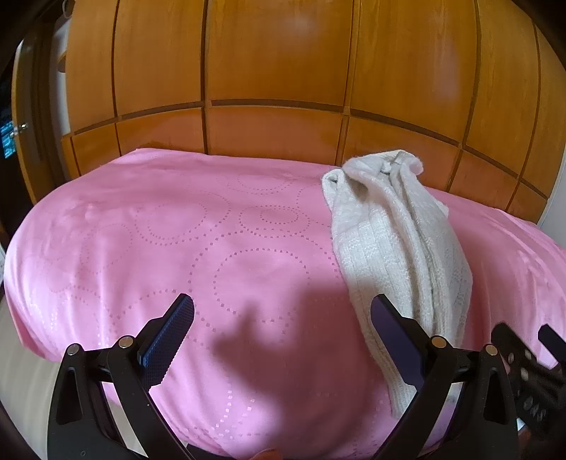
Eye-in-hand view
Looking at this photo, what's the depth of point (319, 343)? Roughly 6.8 in from the viewpoint.
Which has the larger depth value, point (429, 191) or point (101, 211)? Point (429, 191) is more distant.
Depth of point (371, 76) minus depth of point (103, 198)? It's 2.9 in deeper.
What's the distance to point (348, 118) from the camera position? Around 18.9 in.
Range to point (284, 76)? It's about 17.1 in away.
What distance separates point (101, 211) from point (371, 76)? About 26.0 in.
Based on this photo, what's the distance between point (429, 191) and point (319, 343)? I'd say 22.1 in.
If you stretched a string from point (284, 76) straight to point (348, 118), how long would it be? Somewhere around 7.7 in.
